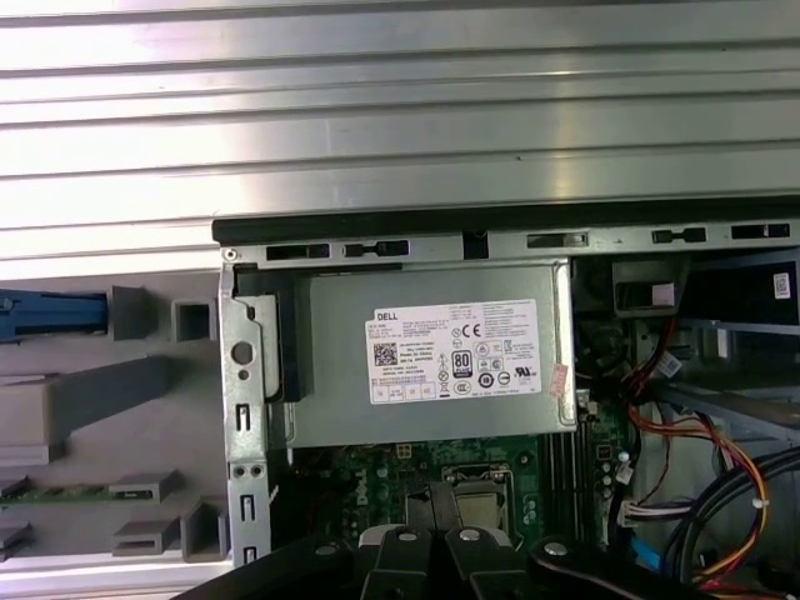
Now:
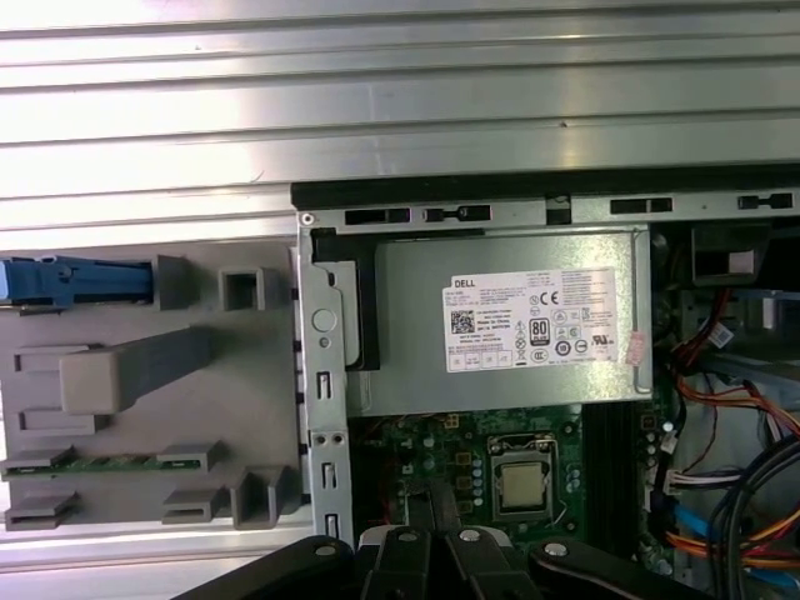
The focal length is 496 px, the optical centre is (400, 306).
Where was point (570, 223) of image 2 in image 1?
[488, 257]
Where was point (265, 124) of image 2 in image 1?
[223, 159]
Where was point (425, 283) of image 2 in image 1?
[349, 316]
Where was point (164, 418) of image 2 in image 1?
[120, 447]
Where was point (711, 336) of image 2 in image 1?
[660, 366]
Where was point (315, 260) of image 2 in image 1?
[236, 295]
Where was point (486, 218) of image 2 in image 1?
[404, 253]
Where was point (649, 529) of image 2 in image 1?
hidden
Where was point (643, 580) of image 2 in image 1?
on the gripper
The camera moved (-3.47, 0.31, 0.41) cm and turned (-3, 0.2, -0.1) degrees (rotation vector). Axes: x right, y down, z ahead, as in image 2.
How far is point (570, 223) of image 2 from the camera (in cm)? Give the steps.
Match in image 1: (488, 257)
Lens distortion: small
Corrected for the turn = (488, 257) rotated by (3, -0.2, 0.1) degrees = (487, 231)
Parallax in x = 487 - 570 = -83 px
Pixels from centre = 487 - 400 = 87 px
Depth = (focal length × move right - pixels from centre × move ahead) / parallax = (496 × (-3.47) - 87 × 0.41) / (-83) = (-1721.12 - 35.67) / (-83) = -1756.79 / (-83) = 21.2 cm
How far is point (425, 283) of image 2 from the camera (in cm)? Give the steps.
Match in image 1: (349, 316)
Lens distortion: small
Corrected for the turn = (349, 316) rotated by (3, -0.2, 0.1) degrees = (347, 290)
Parallax in x = 347 - 425 = -78 px
Pixels from centre = 347 - 400 = -53 px
Depth = (focal length × move right - pixels from centre × move ahead) / parallax = (496 × (-3.47) - (-53) × 0.41) / (-78) = (-1721.12 - (-21.73)) / (-78) = -1699.39 / (-78) = 21.8 cm
